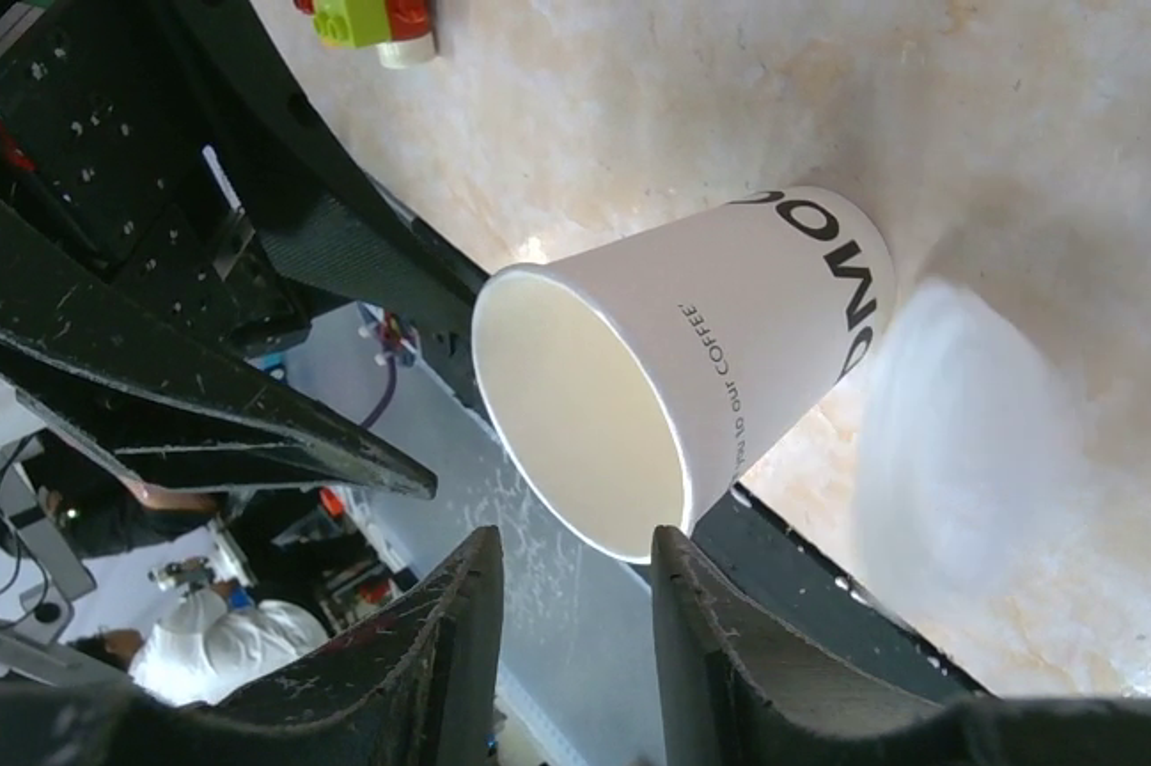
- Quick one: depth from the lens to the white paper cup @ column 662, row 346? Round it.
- 17 cm
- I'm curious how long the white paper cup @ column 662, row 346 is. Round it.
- 12 cm
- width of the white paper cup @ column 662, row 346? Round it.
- 7 cm
